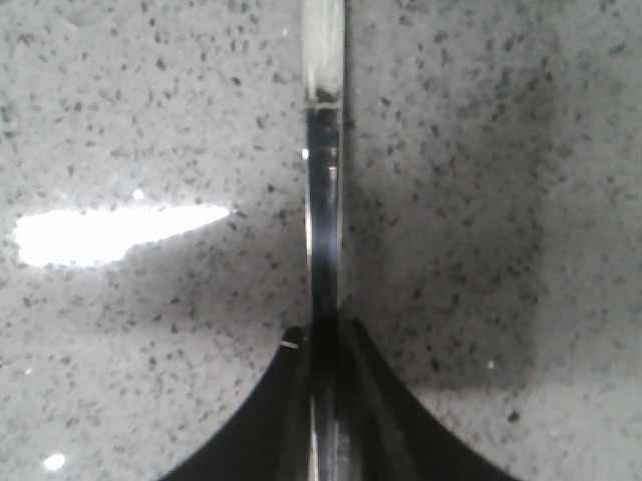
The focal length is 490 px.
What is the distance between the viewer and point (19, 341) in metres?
0.126

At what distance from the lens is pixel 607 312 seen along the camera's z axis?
12.6 centimetres

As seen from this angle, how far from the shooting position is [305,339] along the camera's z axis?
10.6 centimetres

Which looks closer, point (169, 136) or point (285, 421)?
point (285, 421)

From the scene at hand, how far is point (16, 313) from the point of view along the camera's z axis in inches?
4.88

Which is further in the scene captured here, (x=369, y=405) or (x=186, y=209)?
(x=186, y=209)

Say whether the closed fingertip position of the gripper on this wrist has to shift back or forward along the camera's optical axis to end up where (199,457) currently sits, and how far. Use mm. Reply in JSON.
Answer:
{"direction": "back", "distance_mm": 50}

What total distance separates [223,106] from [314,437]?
0.087 meters

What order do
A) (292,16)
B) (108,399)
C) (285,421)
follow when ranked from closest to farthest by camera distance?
(285,421)
(292,16)
(108,399)

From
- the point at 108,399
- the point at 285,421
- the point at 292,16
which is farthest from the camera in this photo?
the point at 108,399

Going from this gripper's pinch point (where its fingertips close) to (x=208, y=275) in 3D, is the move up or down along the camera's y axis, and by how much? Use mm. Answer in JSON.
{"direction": "up", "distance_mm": 21}

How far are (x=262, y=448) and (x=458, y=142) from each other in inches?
3.10

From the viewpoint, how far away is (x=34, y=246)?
0.119m

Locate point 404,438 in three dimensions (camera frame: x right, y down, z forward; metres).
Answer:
(0.012, 0.030, 0.070)

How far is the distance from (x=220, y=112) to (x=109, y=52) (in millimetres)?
26

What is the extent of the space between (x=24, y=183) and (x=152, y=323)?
0.145 feet

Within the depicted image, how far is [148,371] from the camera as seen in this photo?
0.129 metres

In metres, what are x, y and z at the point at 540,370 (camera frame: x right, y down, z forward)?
(0.058, 0.037, 0.130)

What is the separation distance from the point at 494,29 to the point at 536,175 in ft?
0.113

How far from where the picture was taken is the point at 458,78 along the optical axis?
11.0 centimetres

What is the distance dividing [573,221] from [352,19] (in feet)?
0.231

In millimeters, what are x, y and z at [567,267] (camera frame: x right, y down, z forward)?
(61, 9, 123)

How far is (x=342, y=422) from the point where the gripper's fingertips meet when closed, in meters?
0.019

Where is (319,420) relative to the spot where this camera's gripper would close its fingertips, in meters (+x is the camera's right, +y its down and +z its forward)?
(-0.003, 0.018, 0.013)

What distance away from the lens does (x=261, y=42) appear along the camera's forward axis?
0.107 metres

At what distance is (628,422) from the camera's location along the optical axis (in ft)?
0.443
